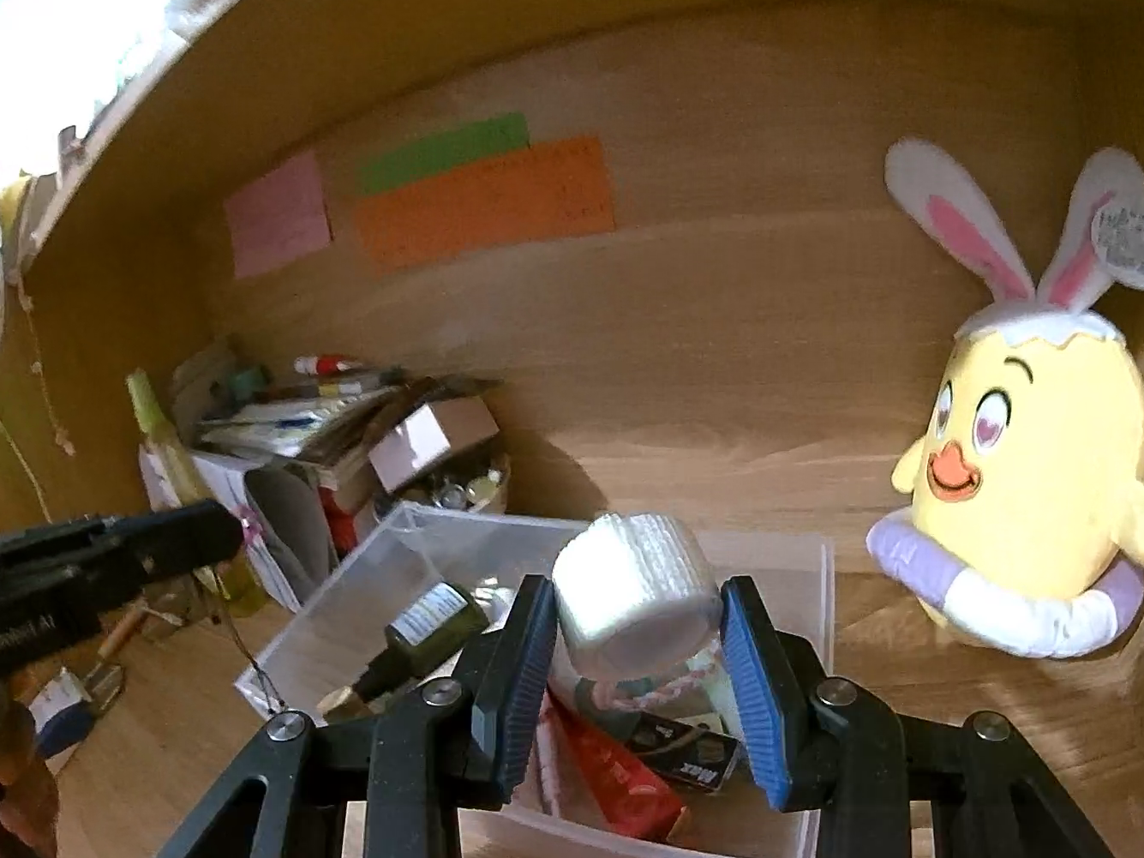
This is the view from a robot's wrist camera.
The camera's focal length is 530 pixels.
Question: With only the camera's flash lighting them and equally reflective surfaces, which should I tell someone will look dimmer, the white tape roll or the red packet at 635,800? Return JSON.
Answer: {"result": "the red packet"}

Question: Does a band rising from the image's bottom edge touch the white tape roll before it touches the red packet at 635,800? Return JSON.
Answer: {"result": "no"}

